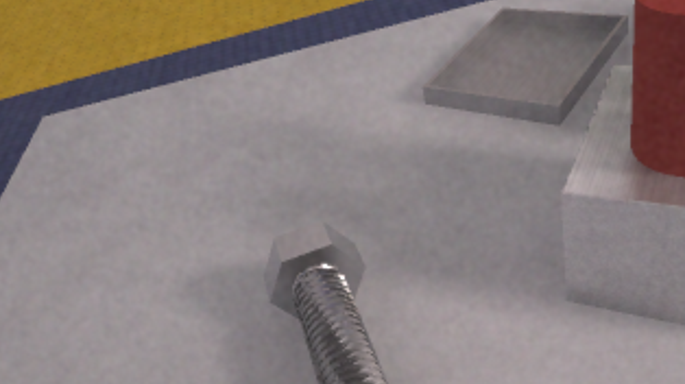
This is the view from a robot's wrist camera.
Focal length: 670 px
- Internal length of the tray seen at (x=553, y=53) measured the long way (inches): 3
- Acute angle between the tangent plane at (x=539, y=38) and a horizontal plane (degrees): 0
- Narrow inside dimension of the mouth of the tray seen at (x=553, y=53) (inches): 3
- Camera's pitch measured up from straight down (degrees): 54
